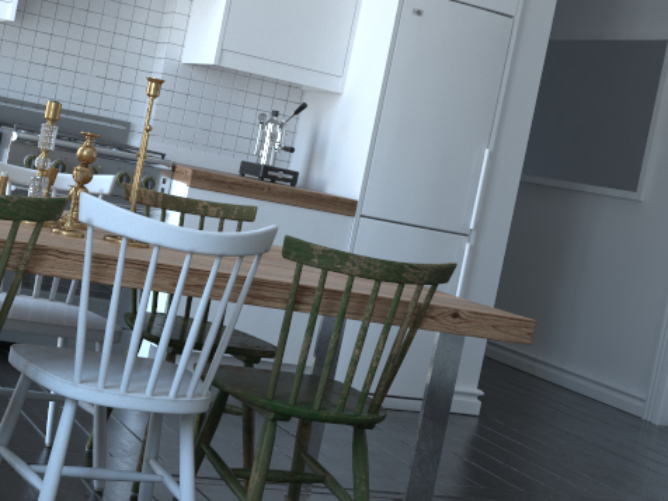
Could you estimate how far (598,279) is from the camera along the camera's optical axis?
24.0ft

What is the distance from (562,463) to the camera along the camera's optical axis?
16.9 ft

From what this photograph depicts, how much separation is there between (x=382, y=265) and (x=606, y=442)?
3.39 m

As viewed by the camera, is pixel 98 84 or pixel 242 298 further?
pixel 98 84

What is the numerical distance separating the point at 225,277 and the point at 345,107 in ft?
9.56

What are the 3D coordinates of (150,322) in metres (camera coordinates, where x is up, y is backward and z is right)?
(-0.21, -3.62, -0.54)

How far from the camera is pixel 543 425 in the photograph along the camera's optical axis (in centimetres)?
598

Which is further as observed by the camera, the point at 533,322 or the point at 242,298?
the point at 533,322

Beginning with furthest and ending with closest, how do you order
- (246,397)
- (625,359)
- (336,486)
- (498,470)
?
(625,359) > (498,470) > (336,486) > (246,397)

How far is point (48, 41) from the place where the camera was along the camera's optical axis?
541cm

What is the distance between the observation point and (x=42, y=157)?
118 inches

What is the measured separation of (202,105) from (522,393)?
2458mm

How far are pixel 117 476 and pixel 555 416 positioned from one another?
152 inches

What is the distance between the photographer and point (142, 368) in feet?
9.50

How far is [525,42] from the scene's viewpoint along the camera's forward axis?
569 cm

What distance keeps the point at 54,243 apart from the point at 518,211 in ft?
18.8

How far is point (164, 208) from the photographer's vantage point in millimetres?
3804

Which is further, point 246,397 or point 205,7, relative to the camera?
point 205,7

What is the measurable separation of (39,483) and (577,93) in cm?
566

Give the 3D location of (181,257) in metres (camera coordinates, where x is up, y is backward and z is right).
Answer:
(-0.02, -2.90, -0.36)

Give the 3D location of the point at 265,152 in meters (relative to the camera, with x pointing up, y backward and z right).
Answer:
(0.44, -5.52, -0.31)

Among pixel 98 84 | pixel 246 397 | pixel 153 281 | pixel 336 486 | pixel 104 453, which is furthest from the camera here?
pixel 98 84

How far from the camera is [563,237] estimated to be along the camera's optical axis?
301 inches
